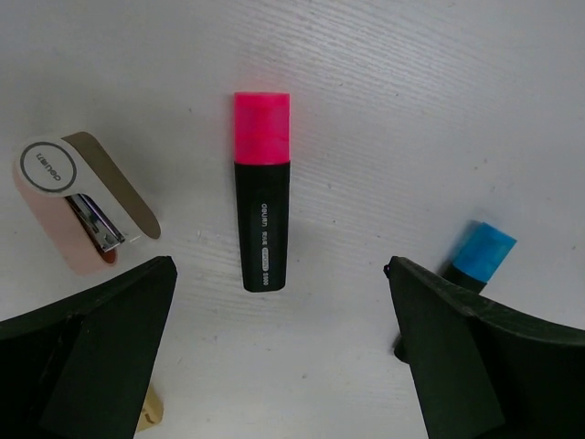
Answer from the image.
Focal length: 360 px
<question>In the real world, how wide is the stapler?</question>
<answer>4.1 cm</answer>
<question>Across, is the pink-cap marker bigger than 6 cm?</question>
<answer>No</answer>
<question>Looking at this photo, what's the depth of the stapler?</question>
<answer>15.8 cm</answer>
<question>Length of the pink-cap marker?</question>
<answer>10.4 cm</answer>
